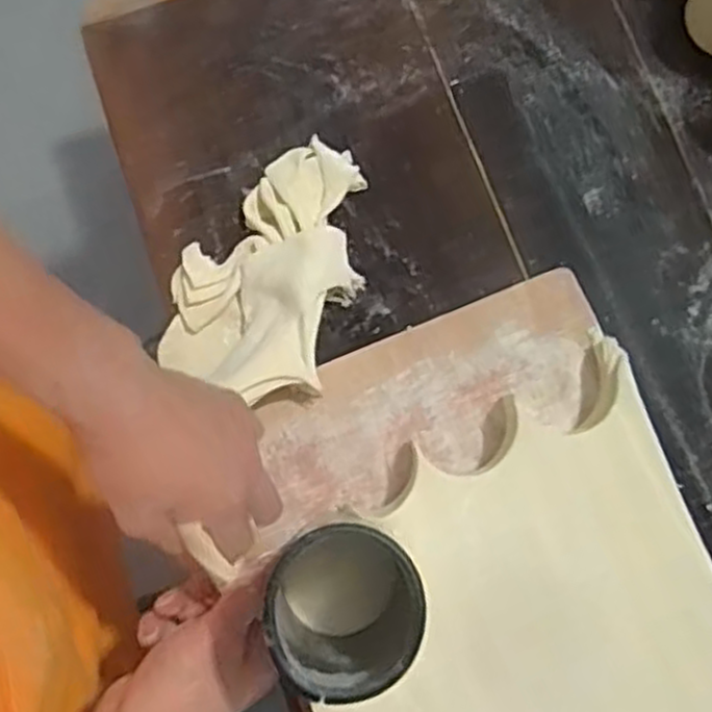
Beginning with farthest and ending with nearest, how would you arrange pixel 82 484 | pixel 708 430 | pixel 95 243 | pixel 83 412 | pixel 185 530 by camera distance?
pixel 95 243, pixel 82 484, pixel 708 430, pixel 185 530, pixel 83 412

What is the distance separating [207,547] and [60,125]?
4.037 ft

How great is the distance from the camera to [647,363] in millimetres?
629

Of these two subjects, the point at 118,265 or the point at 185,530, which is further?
the point at 118,265

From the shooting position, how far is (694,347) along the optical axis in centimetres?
63.0

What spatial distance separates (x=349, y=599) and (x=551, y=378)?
8.45 inches

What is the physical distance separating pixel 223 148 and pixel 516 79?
24.7 cm

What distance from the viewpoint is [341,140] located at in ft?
2.169

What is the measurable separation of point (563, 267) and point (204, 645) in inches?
14.37

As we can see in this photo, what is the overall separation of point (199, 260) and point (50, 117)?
1.045m

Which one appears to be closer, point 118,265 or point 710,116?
point 710,116

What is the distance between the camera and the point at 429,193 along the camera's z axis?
652mm

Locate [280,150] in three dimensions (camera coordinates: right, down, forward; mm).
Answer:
(-61, -165, 653)

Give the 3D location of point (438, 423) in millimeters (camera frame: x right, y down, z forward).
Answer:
(60, 48, 603)

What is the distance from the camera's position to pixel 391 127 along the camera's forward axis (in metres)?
0.660

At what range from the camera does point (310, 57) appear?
2.195ft

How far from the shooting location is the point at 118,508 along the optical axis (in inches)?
17.53

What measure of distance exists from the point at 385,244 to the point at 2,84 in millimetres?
1188

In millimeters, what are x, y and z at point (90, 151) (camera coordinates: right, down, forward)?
(-484, -372, 1482)

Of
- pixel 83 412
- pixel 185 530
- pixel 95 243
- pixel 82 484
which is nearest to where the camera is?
pixel 83 412

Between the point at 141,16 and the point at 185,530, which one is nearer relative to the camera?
the point at 185,530

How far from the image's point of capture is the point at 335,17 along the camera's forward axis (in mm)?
672

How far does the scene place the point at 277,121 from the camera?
26.19 inches
